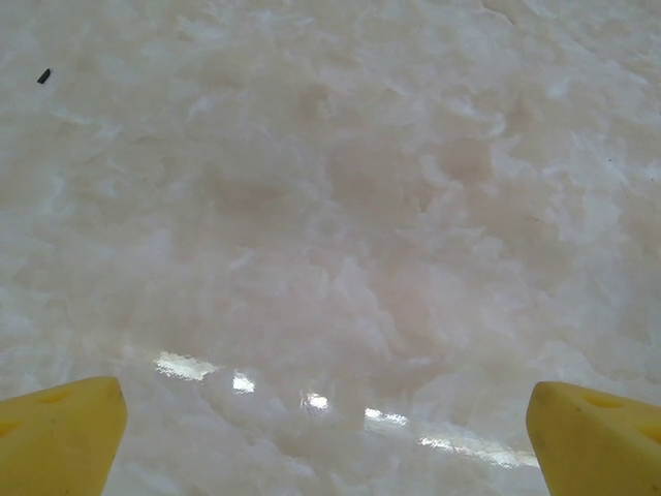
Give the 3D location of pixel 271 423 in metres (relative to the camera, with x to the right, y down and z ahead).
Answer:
(-0.028, 0.092, 0.217)

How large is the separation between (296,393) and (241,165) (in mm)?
140

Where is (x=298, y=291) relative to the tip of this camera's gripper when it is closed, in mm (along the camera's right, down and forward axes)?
(-15, -11, 143)

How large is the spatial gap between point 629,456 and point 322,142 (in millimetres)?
231

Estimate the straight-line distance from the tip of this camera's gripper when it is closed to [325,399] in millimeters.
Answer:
138

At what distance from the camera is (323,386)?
22.5 cm

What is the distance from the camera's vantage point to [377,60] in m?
0.287

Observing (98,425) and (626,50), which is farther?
(626,50)

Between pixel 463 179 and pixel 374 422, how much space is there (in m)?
0.163

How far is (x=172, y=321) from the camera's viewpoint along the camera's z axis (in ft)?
0.739

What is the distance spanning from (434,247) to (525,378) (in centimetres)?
9.4

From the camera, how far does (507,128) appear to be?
0.932 ft

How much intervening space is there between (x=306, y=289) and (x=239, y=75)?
15.1 cm

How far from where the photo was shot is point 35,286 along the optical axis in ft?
0.728

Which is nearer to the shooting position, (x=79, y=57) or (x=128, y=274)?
(x=128, y=274)

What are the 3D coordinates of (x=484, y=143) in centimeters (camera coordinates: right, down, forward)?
(11.1, -7.5, 27.9)

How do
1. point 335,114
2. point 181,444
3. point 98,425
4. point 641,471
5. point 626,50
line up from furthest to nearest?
1. point 626,50
2. point 335,114
3. point 181,444
4. point 98,425
5. point 641,471

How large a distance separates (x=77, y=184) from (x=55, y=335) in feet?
0.289

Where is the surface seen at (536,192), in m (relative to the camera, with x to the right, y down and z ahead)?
(0.144, -0.040, 0.273)

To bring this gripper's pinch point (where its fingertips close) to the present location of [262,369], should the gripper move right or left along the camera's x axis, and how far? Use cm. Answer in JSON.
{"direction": "left", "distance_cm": 3.4}

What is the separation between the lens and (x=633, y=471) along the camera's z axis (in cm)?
6.4

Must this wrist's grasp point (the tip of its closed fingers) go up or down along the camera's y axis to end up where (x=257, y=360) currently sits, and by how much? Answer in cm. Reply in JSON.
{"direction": "down", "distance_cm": 2.6}

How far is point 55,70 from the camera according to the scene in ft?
0.845

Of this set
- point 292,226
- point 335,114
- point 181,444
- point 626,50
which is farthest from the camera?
point 626,50

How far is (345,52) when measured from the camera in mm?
286

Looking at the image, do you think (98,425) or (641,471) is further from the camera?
(98,425)

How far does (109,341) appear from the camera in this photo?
21.9 cm
